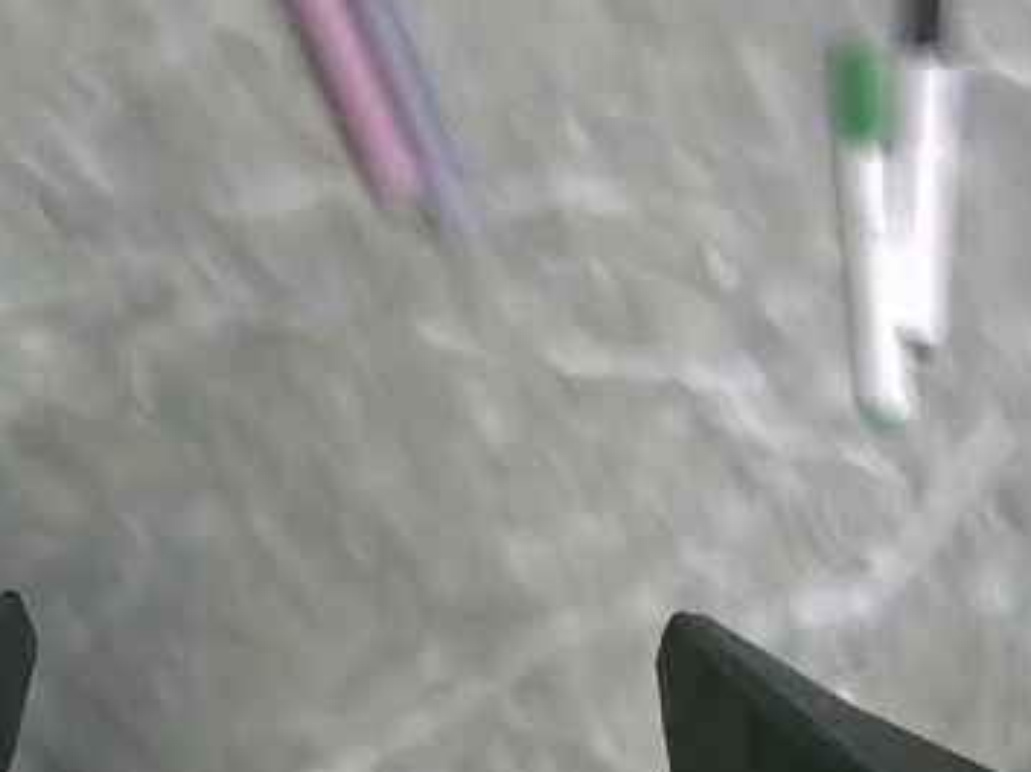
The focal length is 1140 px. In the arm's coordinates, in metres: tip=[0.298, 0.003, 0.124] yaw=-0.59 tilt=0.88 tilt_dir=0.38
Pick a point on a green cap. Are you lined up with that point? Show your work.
Green cap: at (863, 80)
Going straight down, the gripper lands at: (61, 489)
Gap right in the image ≈ 0.245 m
Gap up in the image ≈ 0.105 m
Image right, in the arm's axes = (cos(yaw), sin(yaw)) = (cos(-0.59), sin(-0.59)) = (0.831, -0.556)
Image up, in the arm's axes = (-sin(yaw), cos(yaw)) = (0.556, 0.831)
Move = gap right × image right + gap up × image up = 0.245 × (0.831, -0.556) + 0.105 × (0.556, 0.831) = (0.262, -0.049) m
New position = tip + move = (0.298, 0.003) + (0.262, -0.049) = (0.560, -0.046) m
Length of the move = √(0.262² + (-0.049)²) = 0.267 m
Lined up (within 0.02 m)? 0.267 ≥ 0.02, so no
